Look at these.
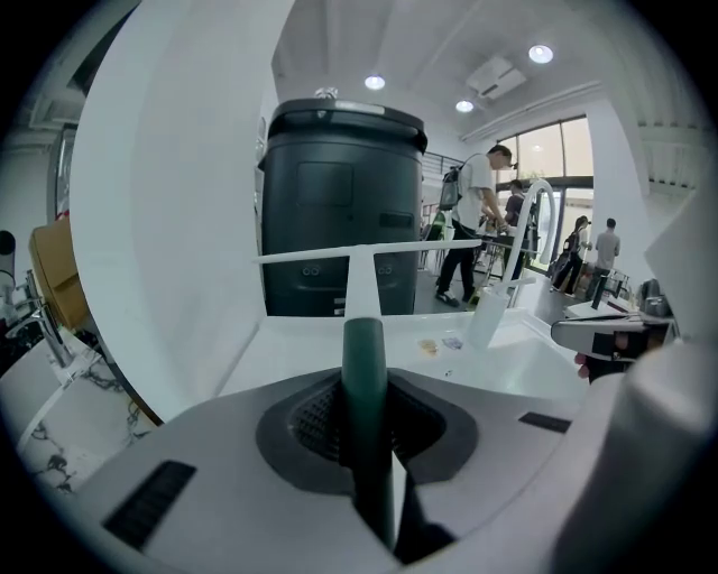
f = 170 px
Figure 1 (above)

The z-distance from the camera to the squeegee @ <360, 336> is 9.4 cm.
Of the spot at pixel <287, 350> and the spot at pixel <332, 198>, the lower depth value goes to the spot at pixel <287, 350>.
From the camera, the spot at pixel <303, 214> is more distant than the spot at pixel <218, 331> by 25.7 cm.
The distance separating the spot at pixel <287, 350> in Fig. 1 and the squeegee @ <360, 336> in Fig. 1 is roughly 22.2 cm.
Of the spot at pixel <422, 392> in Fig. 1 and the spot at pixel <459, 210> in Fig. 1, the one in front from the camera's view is the spot at pixel <422, 392> in Fig. 1.
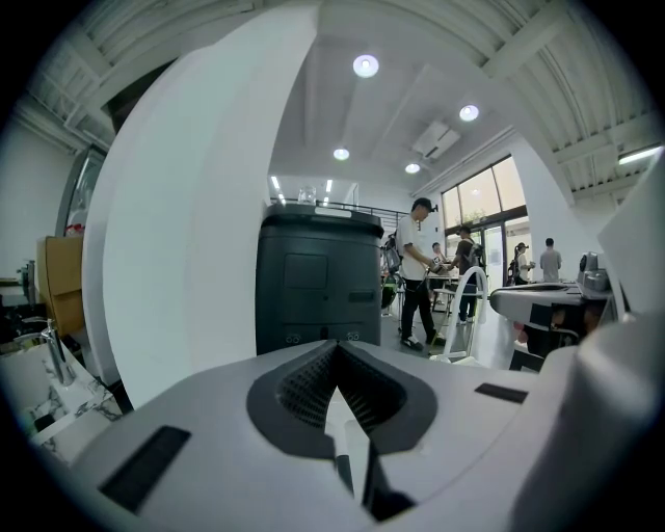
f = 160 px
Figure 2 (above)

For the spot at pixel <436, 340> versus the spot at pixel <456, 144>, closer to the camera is the spot at pixel <436, 340>.
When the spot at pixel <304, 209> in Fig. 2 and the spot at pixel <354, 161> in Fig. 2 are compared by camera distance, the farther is the spot at pixel <354, 161> in Fig. 2.
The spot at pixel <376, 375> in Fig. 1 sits 8.4 cm from the camera.
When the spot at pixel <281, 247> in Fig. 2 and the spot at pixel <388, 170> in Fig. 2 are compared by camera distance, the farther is the spot at pixel <388, 170> in Fig. 2.
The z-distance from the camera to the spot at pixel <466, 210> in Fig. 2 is 464.9 cm.
